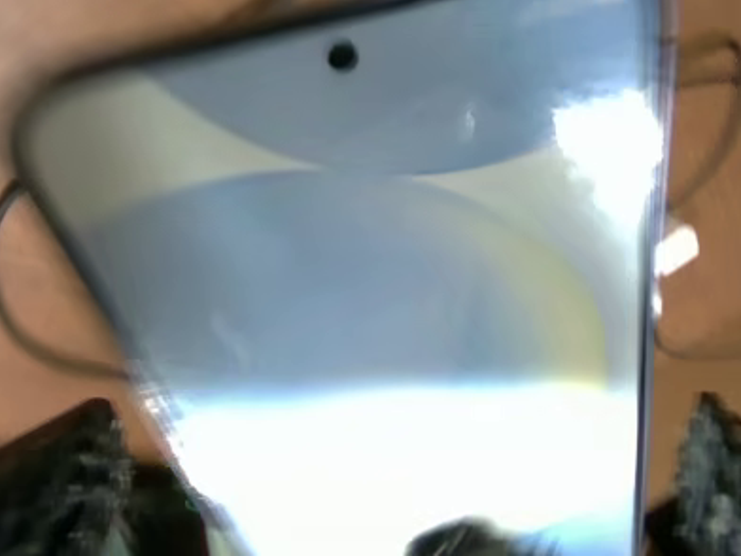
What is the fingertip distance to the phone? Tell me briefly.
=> I estimate 1.2 cm.
